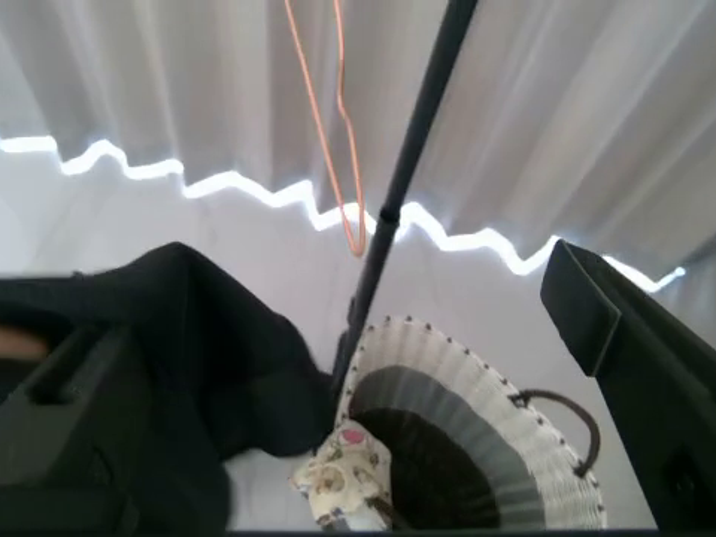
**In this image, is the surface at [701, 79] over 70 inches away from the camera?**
no

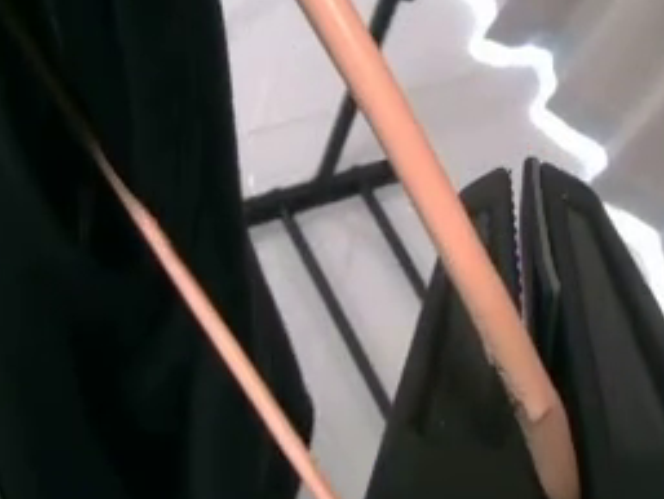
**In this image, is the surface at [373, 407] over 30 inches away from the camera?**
yes

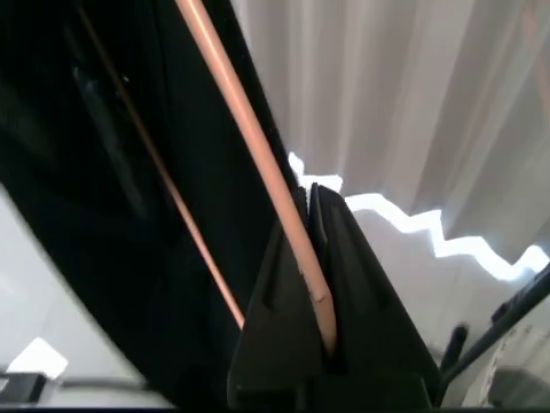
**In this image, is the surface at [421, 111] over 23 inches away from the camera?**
yes

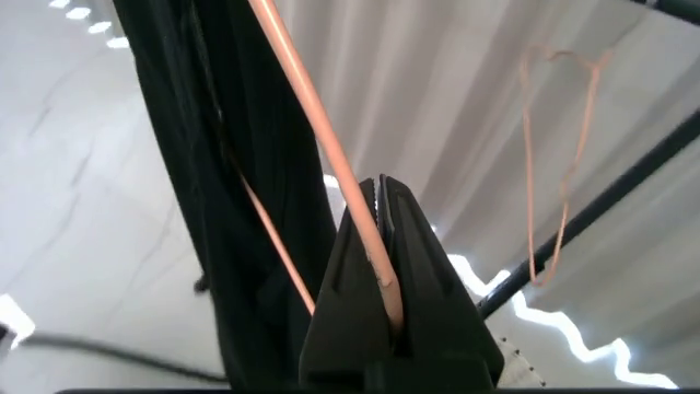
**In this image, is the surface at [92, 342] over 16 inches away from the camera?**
yes

